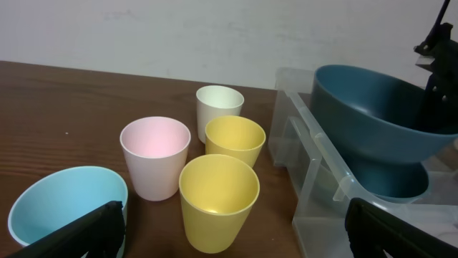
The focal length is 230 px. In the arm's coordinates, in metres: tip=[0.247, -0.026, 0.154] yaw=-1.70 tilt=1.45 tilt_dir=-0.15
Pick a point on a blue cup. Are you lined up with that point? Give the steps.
Blue cup: at (76, 189)
Where the gripper would land if lowered straight down: below the picture
Error right in the picture ≈ -0.122 m
Error up in the picture ≈ 0.084 m
Picture right, in the arm's axes = (cos(yaw), sin(yaw)) = (cos(-1.70), sin(-1.70)) = (-0.129, -0.992)
Picture up, in the arm's axes = (-sin(yaw), cos(yaw)) = (0.992, -0.129)
Move = error right × picture right + error up × picture up = -0.122 × (-0.129, -0.992) + 0.084 × (0.992, -0.129) = (0.099, 0.110) m
New position = tip + move = (0.247, -0.026) + (0.099, 0.110) = (0.346, 0.084) m
Length of the move = √(0.099² + 0.110²) = 0.148 m
Lined up (within 0.02 m)? 0.148 ≥ 0.02, so no
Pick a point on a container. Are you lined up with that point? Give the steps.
Container: at (326, 185)
Where the gripper would land if lowered straight down: below the picture
Error right in the picture ≈ 0.095 m
Error up in the picture ≈ 0.081 m
Picture right, in the arm's axes = (cos(yaw), sin(yaw)) = (cos(-1.70), sin(-1.70)) = (-0.129, -0.992)
Picture up, in the arm's axes = (-sin(yaw), cos(yaw)) = (0.992, -0.129)
Move = error right × picture right + error up × picture up = 0.095 × (-0.129, -0.992) + 0.081 × (0.992, -0.129) = (0.068, -0.105) m
New position = tip + move = (0.247, -0.026) + (0.068, -0.105) = (0.315, -0.131) m
Length of the move = √(0.068² + (-0.105)²) = 0.125 m
Lined up (within 0.02 m)? 0.125 ≥ 0.02, so no
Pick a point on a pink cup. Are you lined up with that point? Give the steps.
Pink cup: at (154, 138)
Where the gripper would land if lowered straight down: below the picture
Error right in the picture ≈ -0.078 m
Error up in the picture ≈ 0.179 m
Picture right, in the arm's axes = (cos(yaw), sin(yaw)) = (cos(-1.70), sin(-1.70)) = (-0.129, -0.992)
Picture up, in the arm's axes = (-sin(yaw), cos(yaw)) = (0.992, -0.129)
Move = error right × picture right + error up × picture up = -0.078 × (-0.129, -0.992) + 0.179 × (0.992, -0.129) = (0.188, 0.054) m
New position = tip + move = (0.247, -0.026) + (0.188, 0.054) = (0.435, 0.028) m
Length of the move = √(0.188² + 0.054²) = 0.196 m
Lined up (within 0.02 m)? 0.196 ≥ 0.02, so no
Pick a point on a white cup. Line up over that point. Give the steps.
White cup: at (220, 99)
Where the gripper would land if lowered straight down: below the picture
Error right in the picture ≈ -0.002 m
Error up in the picture ≈ 0.292 m
Picture right, in the arm's axes = (cos(yaw), sin(yaw)) = (cos(-1.70), sin(-1.70)) = (-0.129, -0.992)
Picture up, in the arm's axes = (-sin(yaw), cos(yaw)) = (0.992, -0.129)
Move = error right × picture right + error up × picture up = -0.002 × (-0.129, -0.992) + 0.292 × (0.992, -0.129) = (0.290, -0.036) m
New position = tip + move = (0.247, -0.026) + (0.290, -0.036) = (0.537, -0.062) m
Length of the move = √(0.290² + (-0.036)²) = 0.292 m
Lined up to begin with (within 0.02 m)? 0.292 ≥ 0.02, so no
